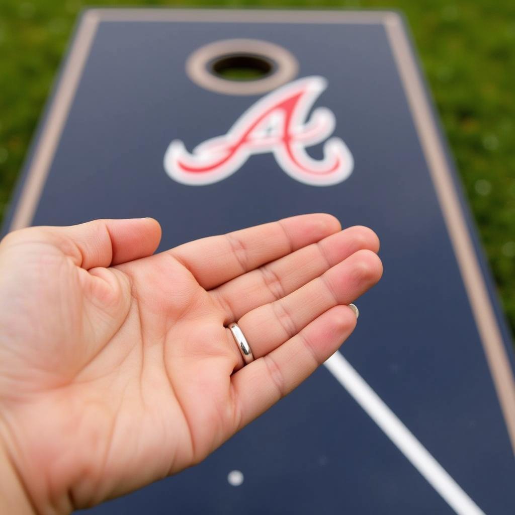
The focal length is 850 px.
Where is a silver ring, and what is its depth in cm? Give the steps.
Location: (241, 343)
Opposite edges: (232, 323), (251, 362)
Span in pixels = sqrt((251 - 232)^2 + (362 - 323)^2) = 43 px
Physical span: about 2.0 cm
Depth = focal length * physical span / span in pixels = 850 * 2.0 / 43 = 39.5 cm
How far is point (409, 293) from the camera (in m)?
0.472
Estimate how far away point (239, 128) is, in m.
0.562
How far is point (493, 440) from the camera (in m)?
0.420
